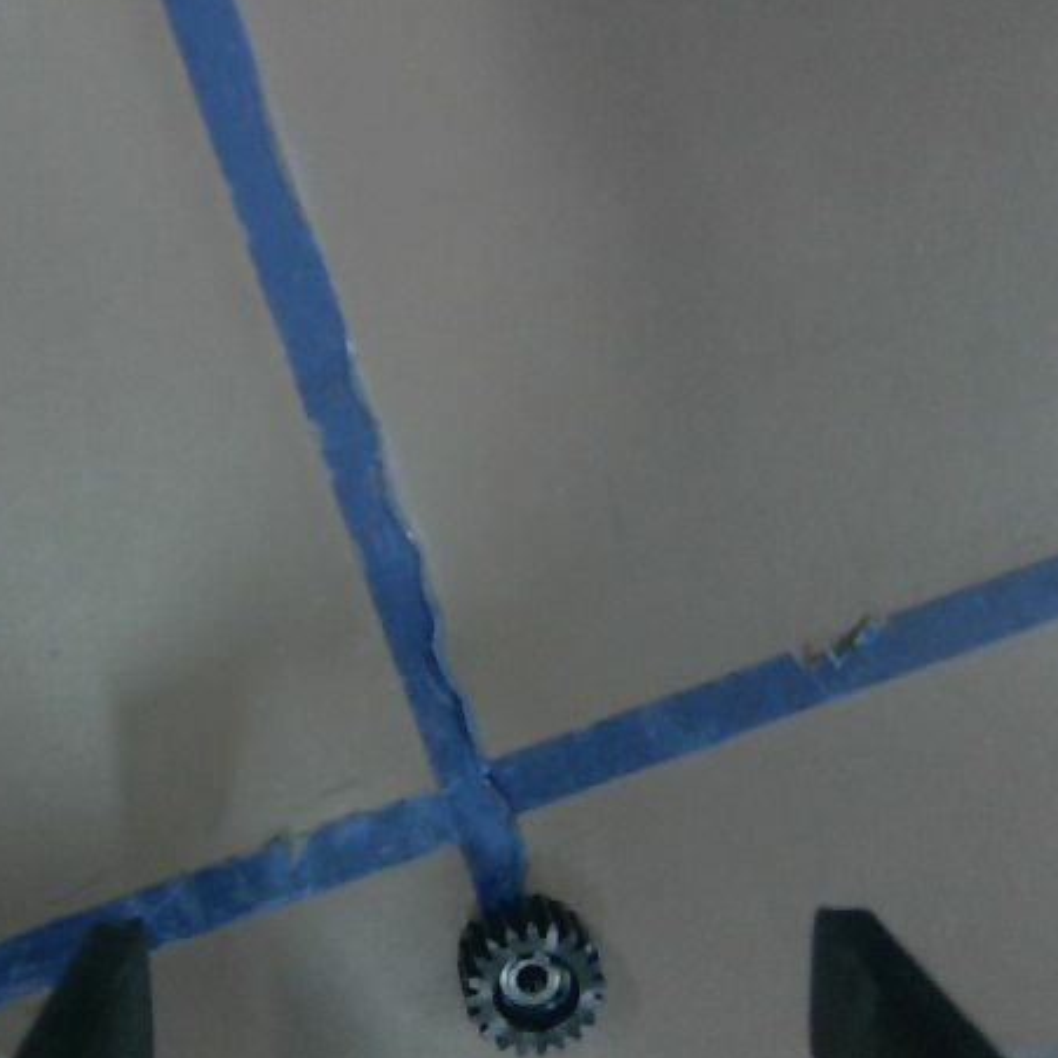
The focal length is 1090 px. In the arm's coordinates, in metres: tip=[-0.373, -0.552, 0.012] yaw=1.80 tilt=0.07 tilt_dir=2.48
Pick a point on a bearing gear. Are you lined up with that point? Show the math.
Bearing gear: at (531, 965)
Going straight down, the gripper lands at: (462, 901)
Offset right in the image ~ 0.010 m
Offset up in the image ~ -0.007 m
Image right, in the arm's axes = (cos(yaw), sin(yaw)) = (cos(1.80), sin(1.80)) = (-0.227, 0.974)
Image up, in the arm's axes = (-sin(yaw), cos(yaw)) = (-0.974, -0.227)
Move = offset right * image right + offset up * image up = 0.010 * (-0.227, 0.974) + (-0.007) * (-0.974, -0.227) = (0.005, 0.011) m
New position = tip + move = (-0.373, -0.552) + (0.005, 0.011) = (-0.368, -0.541) m
Length of the move = sqrt(0.005**2 + 0.011**2) = 0.012 m
Lined up (within 0.02 m)? 0.012 < 0.02, so yes
